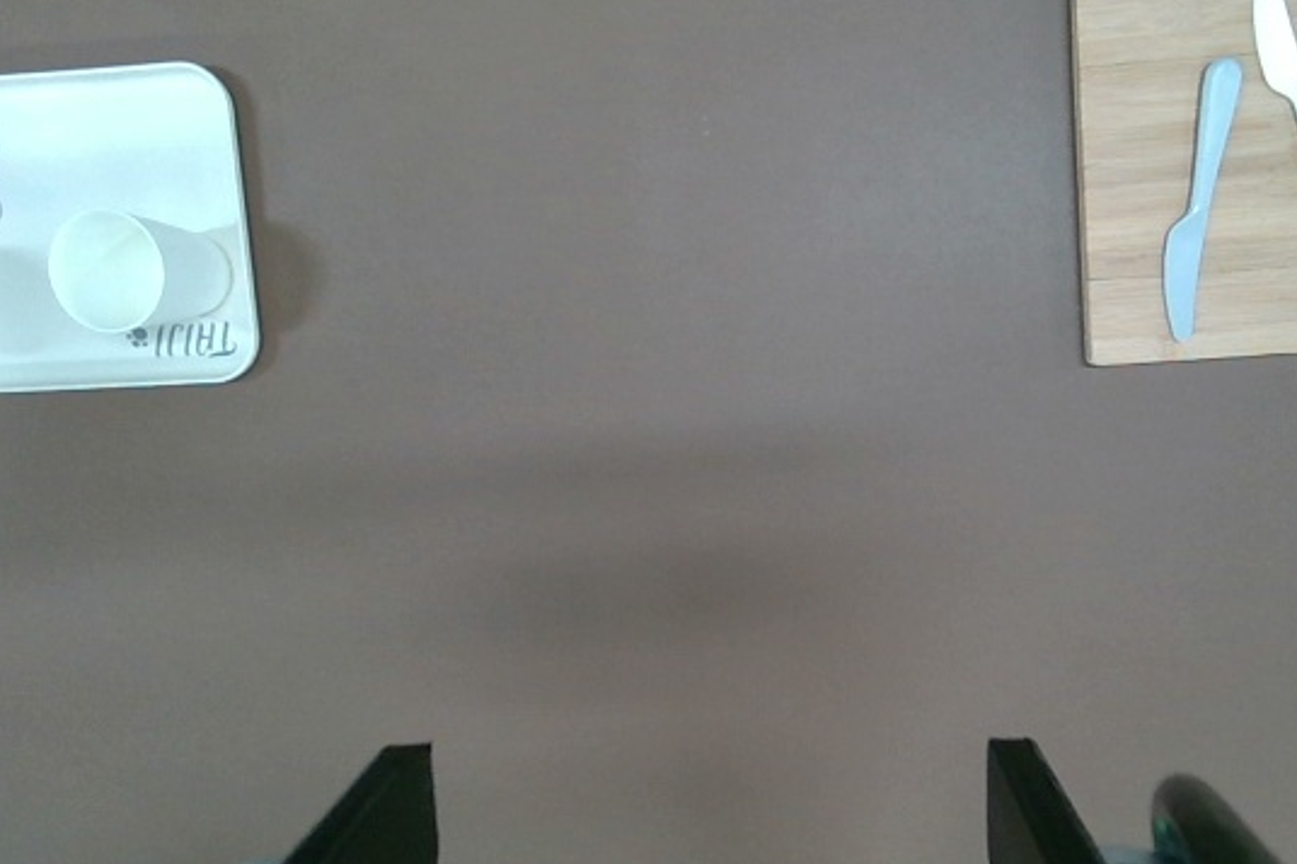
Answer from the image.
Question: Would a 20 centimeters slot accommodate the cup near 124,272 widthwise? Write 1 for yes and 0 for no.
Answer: 1

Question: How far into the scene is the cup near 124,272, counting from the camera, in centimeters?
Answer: 59.5 centimeters

